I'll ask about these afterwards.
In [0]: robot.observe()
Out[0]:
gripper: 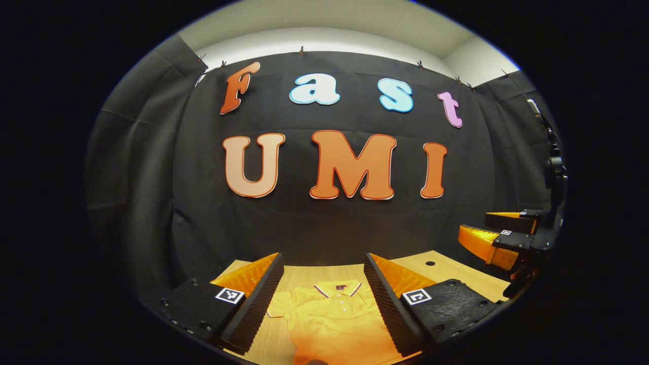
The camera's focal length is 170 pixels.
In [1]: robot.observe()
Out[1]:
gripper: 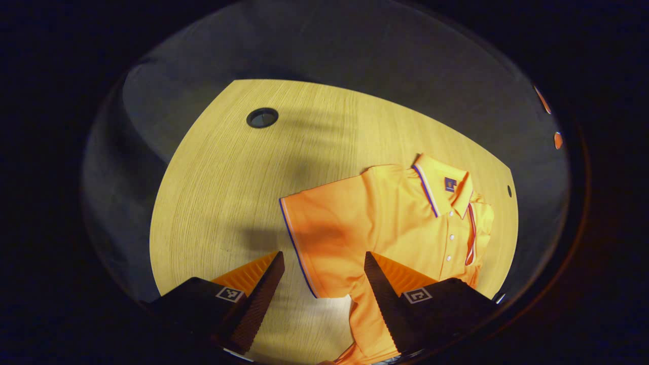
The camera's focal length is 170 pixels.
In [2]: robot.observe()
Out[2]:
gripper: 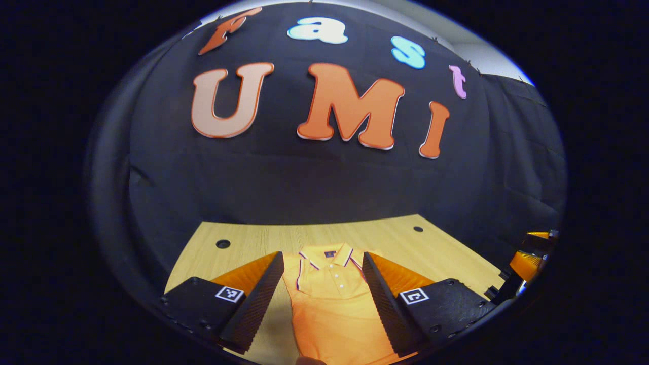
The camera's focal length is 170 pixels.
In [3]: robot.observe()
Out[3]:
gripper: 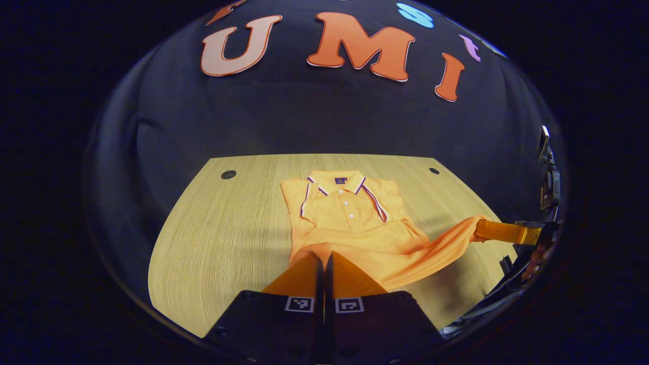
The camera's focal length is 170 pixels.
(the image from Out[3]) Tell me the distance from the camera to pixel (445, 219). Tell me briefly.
Estimated at 337 millimeters.
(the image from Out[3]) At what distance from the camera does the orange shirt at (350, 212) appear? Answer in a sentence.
The camera is 347 millimeters from the orange shirt at (350, 212).
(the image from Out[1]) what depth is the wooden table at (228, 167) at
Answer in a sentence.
Its depth is about 211 millimeters.
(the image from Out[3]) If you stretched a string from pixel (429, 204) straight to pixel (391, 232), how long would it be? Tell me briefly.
Roughly 197 millimeters in a straight line.
